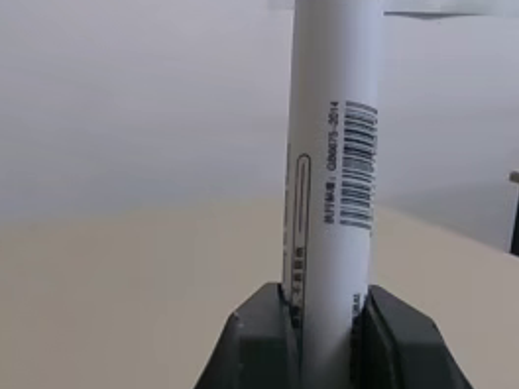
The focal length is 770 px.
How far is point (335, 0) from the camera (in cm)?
11.8
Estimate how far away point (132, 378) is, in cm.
54.4
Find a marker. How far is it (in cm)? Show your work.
Position in the image: (337, 57)
Edges: (284, 286), (366, 289)
Apparent span = sqrt((366 - 284)^2 + (289 - 286)^2) = 82 px
Real span: about 1.3 cm
Depth = focal length * real span / apparent span = 770 * 1.3 / 82 = 12.2 cm
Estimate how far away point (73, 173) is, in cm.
93.6
